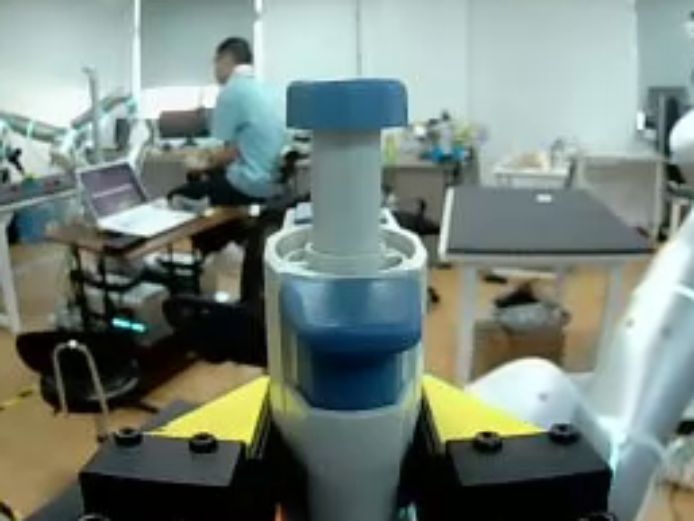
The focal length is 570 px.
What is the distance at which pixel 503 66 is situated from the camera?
478.8 centimetres

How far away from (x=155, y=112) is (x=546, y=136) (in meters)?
4.019

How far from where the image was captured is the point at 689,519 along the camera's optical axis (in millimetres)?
1437

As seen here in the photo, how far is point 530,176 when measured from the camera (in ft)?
11.113

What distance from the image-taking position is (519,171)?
3.433 m

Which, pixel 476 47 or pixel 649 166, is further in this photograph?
pixel 476 47

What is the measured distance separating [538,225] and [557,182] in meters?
1.445

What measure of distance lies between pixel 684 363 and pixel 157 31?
6.201 meters

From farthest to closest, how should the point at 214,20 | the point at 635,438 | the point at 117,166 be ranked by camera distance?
1. the point at 214,20
2. the point at 117,166
3. the point at 635,438

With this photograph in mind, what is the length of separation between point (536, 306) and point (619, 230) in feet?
2.120

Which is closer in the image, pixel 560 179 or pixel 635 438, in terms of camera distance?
pixel 635 438

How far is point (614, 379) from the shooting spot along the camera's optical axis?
46.1 centimetres

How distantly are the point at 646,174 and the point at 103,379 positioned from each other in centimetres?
444.3

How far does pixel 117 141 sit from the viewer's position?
369.6cm

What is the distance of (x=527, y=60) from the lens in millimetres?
4726

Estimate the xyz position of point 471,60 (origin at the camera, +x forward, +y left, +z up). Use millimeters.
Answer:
(4842, -1126, 1767)

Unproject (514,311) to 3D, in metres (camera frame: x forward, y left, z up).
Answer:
(2.431, -0.725, -0.237)

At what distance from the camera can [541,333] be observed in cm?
224.9

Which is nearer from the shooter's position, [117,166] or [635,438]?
[635,438]

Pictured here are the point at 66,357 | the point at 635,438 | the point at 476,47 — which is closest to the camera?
the point at 635,438

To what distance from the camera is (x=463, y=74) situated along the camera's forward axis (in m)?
4.814

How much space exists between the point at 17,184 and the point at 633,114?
498.4 centimetres

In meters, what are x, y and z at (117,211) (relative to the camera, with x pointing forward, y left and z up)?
(2.228, 0.942, 0.178)
